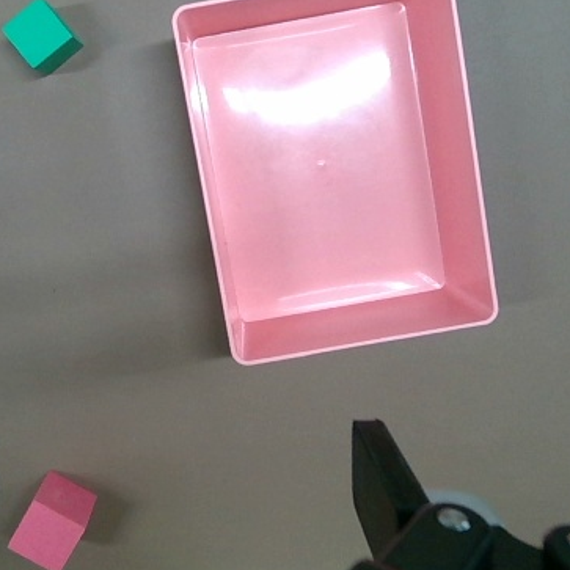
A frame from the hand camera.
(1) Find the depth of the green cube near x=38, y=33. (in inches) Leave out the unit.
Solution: 22
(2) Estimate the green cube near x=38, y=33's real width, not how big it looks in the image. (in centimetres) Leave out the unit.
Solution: 6
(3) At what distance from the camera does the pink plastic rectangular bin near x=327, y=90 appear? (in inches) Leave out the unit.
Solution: 24
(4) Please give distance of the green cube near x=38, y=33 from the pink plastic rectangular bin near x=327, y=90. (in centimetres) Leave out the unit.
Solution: 29
